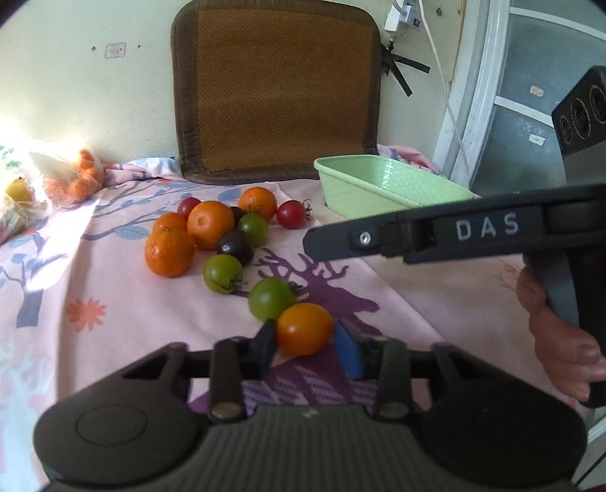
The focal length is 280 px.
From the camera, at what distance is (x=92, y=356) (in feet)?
0.40

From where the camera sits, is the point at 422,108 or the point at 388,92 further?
the point at 422,108

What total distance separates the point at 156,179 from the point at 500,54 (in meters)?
0.79

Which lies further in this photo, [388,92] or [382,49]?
[388,92]

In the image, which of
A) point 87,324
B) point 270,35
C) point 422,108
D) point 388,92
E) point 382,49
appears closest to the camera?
point 87,324

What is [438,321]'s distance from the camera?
0.19 metres

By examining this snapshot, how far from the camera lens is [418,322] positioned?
187 mm

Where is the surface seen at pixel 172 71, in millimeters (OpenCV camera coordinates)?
(-209, -287, 320)

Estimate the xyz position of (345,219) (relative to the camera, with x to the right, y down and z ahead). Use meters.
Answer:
(0.040, -0.046, 0.315)

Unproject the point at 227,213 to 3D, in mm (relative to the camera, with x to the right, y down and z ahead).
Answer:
(-67, -38, 222)

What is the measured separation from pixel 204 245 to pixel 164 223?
4.1cm

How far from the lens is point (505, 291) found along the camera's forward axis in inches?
9.59

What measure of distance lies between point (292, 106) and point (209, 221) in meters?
0.32

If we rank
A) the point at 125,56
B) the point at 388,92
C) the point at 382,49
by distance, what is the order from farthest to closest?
1. the point at 388,92
2. the point at 382,49
3. the point at 125,56

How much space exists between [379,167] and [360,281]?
251 millimetres

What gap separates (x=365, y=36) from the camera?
0.40m

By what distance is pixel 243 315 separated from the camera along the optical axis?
175 mm

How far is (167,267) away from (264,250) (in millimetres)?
86

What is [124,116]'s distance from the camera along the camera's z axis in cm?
32.4

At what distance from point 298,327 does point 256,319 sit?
0.04 m

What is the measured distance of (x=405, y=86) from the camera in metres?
0.52

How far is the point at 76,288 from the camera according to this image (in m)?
0.16

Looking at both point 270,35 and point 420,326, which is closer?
point 420,326
